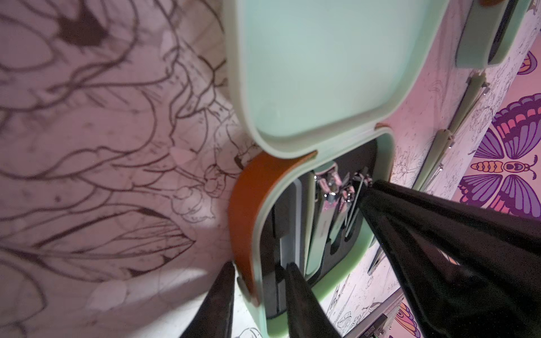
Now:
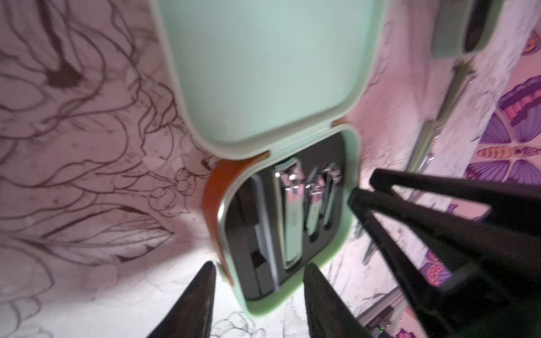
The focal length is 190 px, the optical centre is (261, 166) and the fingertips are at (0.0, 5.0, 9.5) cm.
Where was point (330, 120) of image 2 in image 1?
[374, 122]
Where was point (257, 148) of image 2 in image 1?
[305, 146]
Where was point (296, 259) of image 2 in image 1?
[313, 272]
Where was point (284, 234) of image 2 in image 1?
[310, 245]
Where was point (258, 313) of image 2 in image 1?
[274, 334]
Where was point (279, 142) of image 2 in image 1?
[326, 142]
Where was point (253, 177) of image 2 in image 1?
[295, 180]
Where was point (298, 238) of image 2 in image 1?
[321, 250]
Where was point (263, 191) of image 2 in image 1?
[301, 196]
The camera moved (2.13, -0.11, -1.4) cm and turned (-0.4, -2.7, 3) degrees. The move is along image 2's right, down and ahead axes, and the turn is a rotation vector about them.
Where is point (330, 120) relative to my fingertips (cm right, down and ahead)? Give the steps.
Same point in image 1: (374, 122)
Lens distortion: small
Corrected for the turn = (374, 122) rotated by (0.4, 2.7, -3) degrees = (384, 113)
Disparity in x = 384 − 330 = 54 px
Pixels from centre = 384 − 261 = 123 px
Depth = (focal length × move right − pixels from centre × move ahead) / disparity = (190 × 2.13 − 123 × (-1.4)) / 54 = (404.7 − (-172.2)) / 54 = 576.9 / 54 = 10.7 cm
Right of the camera ≈ 3.9 cm
Down from the camera ≈ -2.4 cm
Offset = (right, down, depth) − fingertips = (3.9, -2.4, 10.7) − (0.0, 5.0, 9.5) = (3.9, -7.4, 1.2) cm
Between the fingers? no
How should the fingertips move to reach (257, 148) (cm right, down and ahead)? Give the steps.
Same point in image 1: (305, 146)
Lens distortion: small
Corrected for the turn = (305, 146) rotated by (0.4, 2.7, -3) degrees = (313, 142)
Disparity in x = 313 − 257 = 56 px
Pixels from centre = 313 − 261 = 52 px
Depth = (focal length × move right − pixels from centre × move ahead) / disparity = (190 × 2.13 − 52 × (-1.4)) / 56 = (404.7 − (-72.8)) / 56 = 477.5 / 56 = 8.5 cm
Right of the camera = (x − centre x) × depth / focal length = (257 − 261) × 8.5 / 190 = -0.2 cm
Down from the camera = (y − centre y) × depth / focal length = (148 − 166) × 8.5 / 190 = -0.8 cm
Offset = (right, down, depth) − fingertips = (-0.2, -0.8, 8.5) − (0.0, 5.0, 9.5) = (-0.2, -5.8, -1.0) cm
Between the fingers? no
